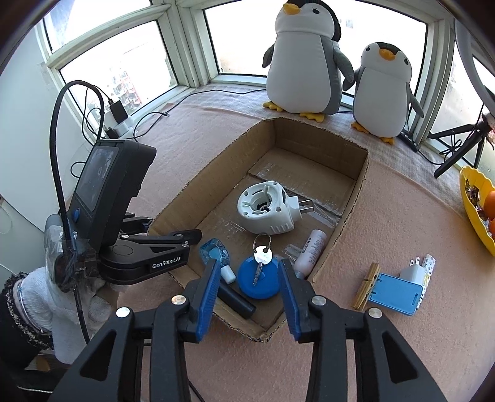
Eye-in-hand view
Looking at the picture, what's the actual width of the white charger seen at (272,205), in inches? 2.3 in
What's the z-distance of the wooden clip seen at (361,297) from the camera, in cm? 16.7 cm
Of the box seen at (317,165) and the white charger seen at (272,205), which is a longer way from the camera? the box
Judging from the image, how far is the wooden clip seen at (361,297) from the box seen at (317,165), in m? 0.207 m
